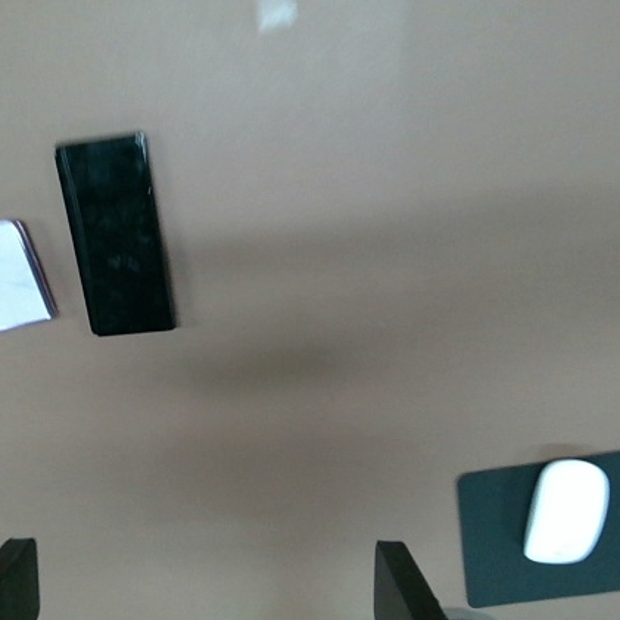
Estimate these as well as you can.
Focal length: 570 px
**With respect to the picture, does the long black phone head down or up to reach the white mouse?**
Down

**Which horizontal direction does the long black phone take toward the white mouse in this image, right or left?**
Right

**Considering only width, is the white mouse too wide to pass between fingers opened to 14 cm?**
No

